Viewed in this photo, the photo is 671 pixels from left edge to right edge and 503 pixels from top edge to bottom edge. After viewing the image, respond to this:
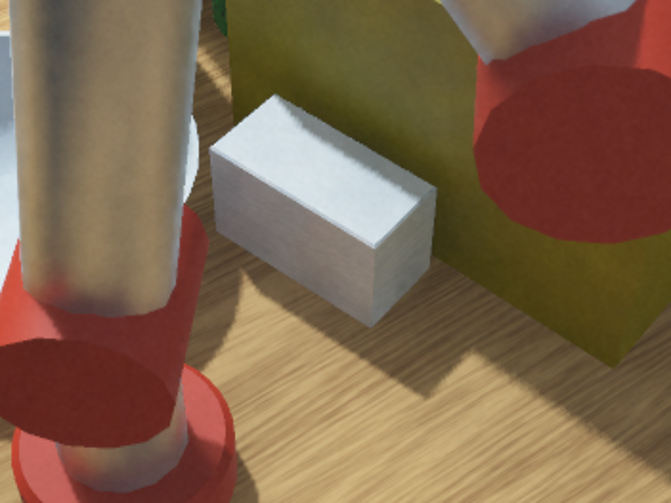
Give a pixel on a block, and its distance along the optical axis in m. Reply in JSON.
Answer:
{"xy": [324, 209], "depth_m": 0.682}

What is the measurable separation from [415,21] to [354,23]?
0.138 ft

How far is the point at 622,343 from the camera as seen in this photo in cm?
68.8

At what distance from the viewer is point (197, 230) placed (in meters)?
0.574

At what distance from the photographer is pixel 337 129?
73.8cm

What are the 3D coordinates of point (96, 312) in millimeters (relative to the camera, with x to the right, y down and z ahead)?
(-86, 22, 518)

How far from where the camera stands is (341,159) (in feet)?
2.308

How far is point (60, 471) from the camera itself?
0.625 metres

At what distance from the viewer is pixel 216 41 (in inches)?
33.66

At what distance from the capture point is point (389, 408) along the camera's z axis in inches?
27.10

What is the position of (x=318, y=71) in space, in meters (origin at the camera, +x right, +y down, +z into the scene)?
(-0.008, -0.092, 0.718)

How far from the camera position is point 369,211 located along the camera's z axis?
2.237 ft
